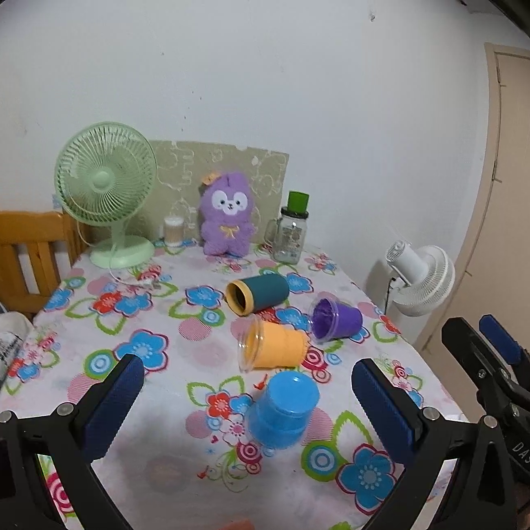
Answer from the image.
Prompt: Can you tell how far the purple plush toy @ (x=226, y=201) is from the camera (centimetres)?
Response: I'd say 60.8 centimetres.

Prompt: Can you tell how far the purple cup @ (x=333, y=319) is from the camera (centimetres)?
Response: I'd say 37.0 centimetres.

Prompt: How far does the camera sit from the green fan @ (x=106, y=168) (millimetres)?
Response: 379 millimetres.

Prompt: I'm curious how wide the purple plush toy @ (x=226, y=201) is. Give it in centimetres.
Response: 12.1 centimetres wide.

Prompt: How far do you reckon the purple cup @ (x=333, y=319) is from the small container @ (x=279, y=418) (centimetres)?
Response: I'd say 20.3 centimetres.

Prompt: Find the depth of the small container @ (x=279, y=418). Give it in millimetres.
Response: Estimated at 211 millimetres.

